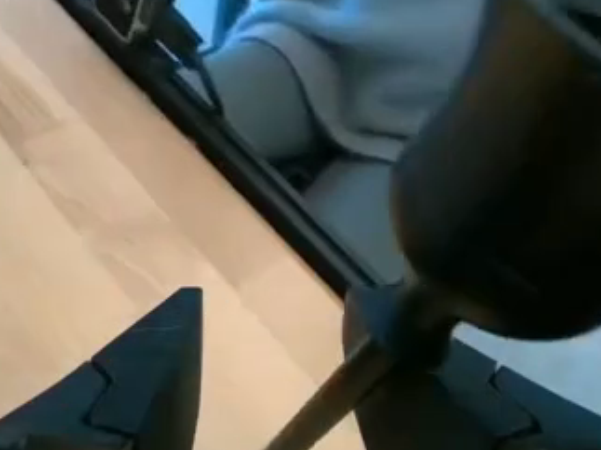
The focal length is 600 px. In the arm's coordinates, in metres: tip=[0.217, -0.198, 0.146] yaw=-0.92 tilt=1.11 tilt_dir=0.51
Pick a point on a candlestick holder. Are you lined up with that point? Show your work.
Candlestick holder: pixel (583, 131)
Where the gripper would land if lowered vertically: (271, 313)
Offset right in the image: about 0.005 m
Offset up in the image: about -0.021 m (as if seen from straight overhead; perspective puts the point's pixel above the landing spot)
Image right, in the arm's axes = (cos(yaw), sin(yaw)) = (cos(-0.92), sin(-0.92)) = (0.606, -0.796)
Image up, in the arm's axes = (-sin(yaw), cos(yaw)) = (0.796, 0.606)
Move = offset right * image right + offset up * image up = 0.005 * (0.606, -0.796) + (-0.021) * (0.796, 0.606) = (-0.014, -0.017) m
Target = tip + move = (0.217, -0.198) + (-0.014, -0.017) = (0.203, -0.215) m
Distance to move = sqrt((-0.014)^2 + (-0.017)^2) = 0.022 m
Lined up (within 0.02 m)? 0.022 >= 0.02, so no
